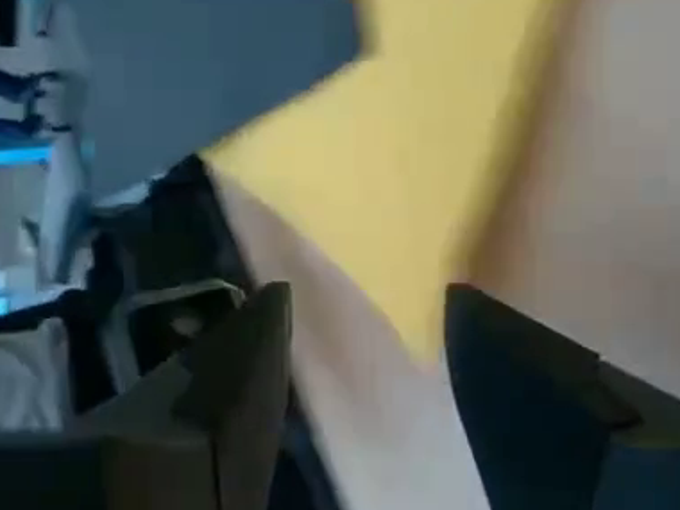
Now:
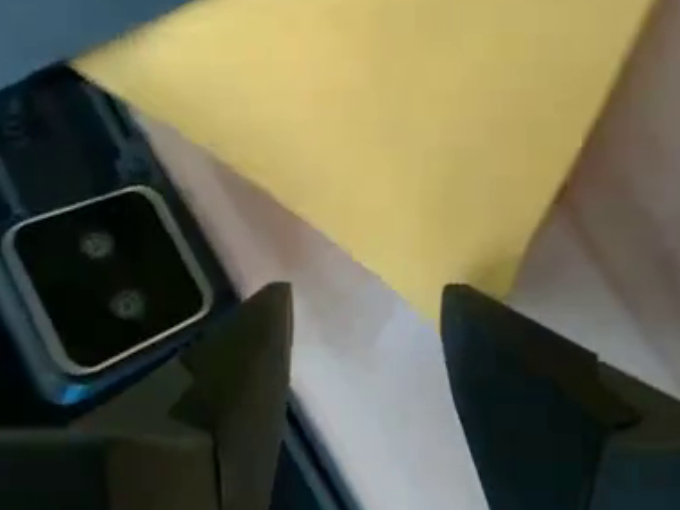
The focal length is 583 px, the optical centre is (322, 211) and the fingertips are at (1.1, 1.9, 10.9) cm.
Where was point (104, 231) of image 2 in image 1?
[194, 314]
